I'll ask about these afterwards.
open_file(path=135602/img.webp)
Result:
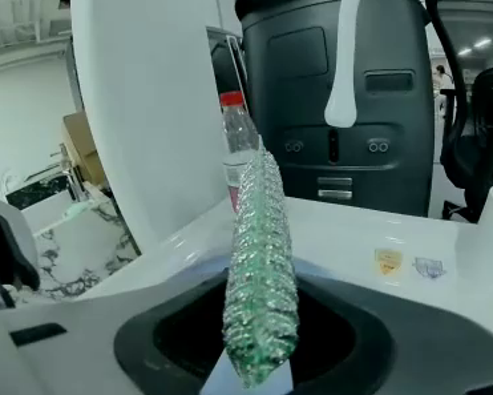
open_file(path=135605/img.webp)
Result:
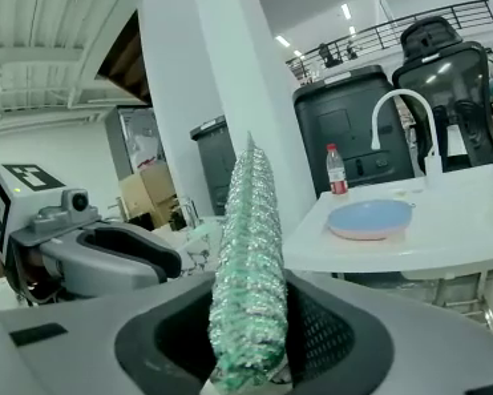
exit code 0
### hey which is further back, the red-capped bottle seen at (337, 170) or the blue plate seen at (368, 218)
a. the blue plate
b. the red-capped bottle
b

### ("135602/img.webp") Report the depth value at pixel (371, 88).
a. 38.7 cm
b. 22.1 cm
a

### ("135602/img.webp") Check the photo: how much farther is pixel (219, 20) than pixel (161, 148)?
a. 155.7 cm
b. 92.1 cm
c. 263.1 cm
b

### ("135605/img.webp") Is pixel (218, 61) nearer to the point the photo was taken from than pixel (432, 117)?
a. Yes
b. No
b

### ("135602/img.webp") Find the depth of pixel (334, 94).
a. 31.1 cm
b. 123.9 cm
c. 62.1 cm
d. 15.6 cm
d

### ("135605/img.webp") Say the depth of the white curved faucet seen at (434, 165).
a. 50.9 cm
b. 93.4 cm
a

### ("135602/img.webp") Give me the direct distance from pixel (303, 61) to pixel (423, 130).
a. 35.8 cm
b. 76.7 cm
a

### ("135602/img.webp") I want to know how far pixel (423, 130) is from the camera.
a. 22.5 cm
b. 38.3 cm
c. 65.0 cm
b

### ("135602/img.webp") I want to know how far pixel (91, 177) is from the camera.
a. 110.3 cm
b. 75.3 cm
a

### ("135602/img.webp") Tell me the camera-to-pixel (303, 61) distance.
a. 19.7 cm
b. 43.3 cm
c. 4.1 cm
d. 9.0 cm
b

